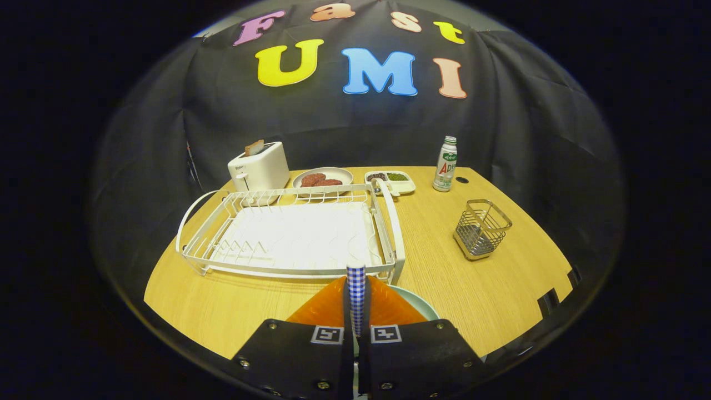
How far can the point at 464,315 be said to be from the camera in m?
0.200

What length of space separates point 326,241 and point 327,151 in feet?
1.803

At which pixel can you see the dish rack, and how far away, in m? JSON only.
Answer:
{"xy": [289, 239], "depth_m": 0.370}

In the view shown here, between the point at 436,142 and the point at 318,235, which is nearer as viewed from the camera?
the point at 318,235

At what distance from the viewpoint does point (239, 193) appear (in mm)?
424

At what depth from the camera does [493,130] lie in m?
0.748

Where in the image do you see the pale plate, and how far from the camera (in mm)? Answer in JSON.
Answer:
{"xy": [419, 304], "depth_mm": 212}

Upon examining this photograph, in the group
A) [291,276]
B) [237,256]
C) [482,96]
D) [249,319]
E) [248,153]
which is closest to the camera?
[249,319]

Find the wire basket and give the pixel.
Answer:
(481, 229)

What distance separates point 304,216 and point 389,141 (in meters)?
0.583

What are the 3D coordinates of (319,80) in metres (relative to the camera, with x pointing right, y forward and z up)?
(-0.173, 0.579, 0.622)

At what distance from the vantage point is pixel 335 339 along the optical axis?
0.190 ft

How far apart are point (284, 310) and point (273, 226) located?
0.802 ft

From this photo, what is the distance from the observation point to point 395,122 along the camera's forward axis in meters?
0.747

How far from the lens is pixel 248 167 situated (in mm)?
407

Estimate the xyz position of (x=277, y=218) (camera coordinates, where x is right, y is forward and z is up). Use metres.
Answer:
(-0.213, 0.437, -0.032)

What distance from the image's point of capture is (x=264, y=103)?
585 millimetres

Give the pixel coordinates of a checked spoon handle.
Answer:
(356,297)

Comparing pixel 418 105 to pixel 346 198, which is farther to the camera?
pixel 418 105

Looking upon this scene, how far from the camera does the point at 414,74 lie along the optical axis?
61.3 cm

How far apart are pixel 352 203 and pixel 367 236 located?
5.79 inches
